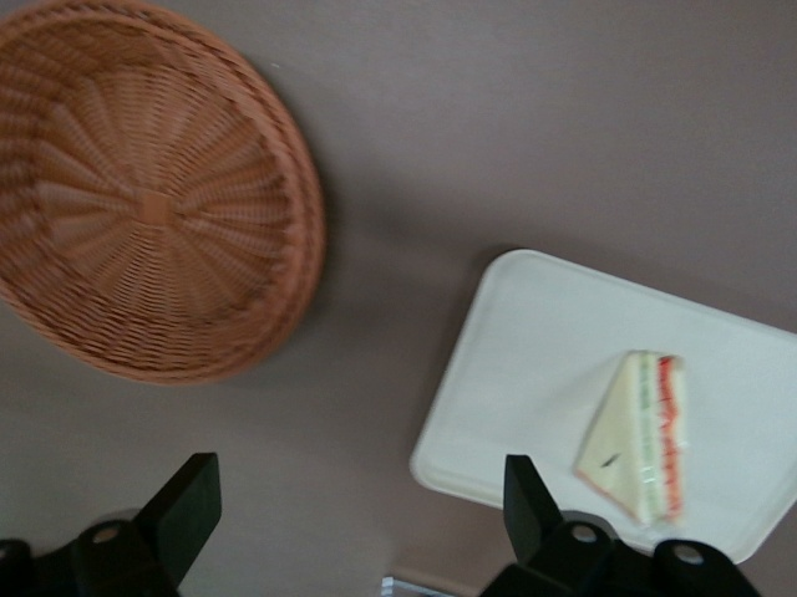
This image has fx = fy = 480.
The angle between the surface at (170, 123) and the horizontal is 1 deg.
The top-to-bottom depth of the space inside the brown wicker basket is 0.046 m.
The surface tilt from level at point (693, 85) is 0 deg.
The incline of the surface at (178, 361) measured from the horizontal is 56 deg.
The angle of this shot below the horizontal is 70 deg.
